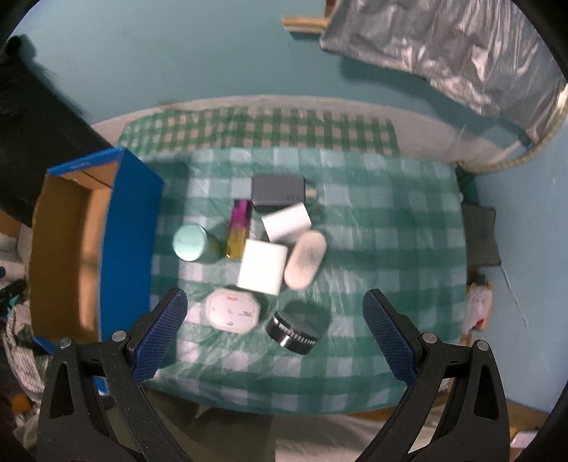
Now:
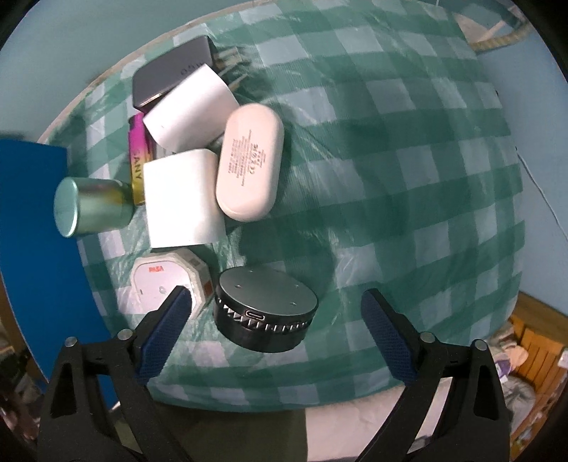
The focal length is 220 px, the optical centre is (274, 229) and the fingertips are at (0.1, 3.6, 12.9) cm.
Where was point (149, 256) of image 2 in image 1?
[229, 289]
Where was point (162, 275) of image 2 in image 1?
[235, 303]
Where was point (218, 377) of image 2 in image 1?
[234, 379]
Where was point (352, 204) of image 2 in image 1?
[347, 294]
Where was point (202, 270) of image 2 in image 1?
[259, 307]
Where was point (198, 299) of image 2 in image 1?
[253, 322]
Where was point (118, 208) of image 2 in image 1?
[212, 252]
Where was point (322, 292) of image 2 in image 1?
[320, 335]
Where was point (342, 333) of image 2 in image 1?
[324, 364]
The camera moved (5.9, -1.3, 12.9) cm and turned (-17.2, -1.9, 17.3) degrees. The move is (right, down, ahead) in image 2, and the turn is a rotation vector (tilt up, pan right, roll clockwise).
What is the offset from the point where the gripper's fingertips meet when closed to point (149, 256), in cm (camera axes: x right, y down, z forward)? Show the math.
Same point in image 1: (229, 289)
Lens distortion: too large to triangulate
Depth: about 14.4 cm
Right of the camera: about -9.3 cm
Down from the camera: about 2.0 cm
From the fingertips = (right, down, depth) - fingertips = (-9.3, 2.0, 14.4) - (0.1, 3.6, 12.9) = (-9.4, -1.6, 1.5) cm
If I closed now, would that point be between the fingertips? no
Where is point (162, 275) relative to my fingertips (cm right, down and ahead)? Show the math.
Same point in image 1: (235, 303)
Lens distortion: too large to triangulate
Depth: about 14.1 cm
Right of the camera: about -8.1 cm
Down from the camera: about 3.3 cm
From the fingertips = (right, down, depth) - fingertips = (-8.1, 3.3, 14.1) - (0.1, 3.6, 12.9) = (-8.2, -0.3, 1.2) cm
If I closed now, would that point be between the fingertips? no
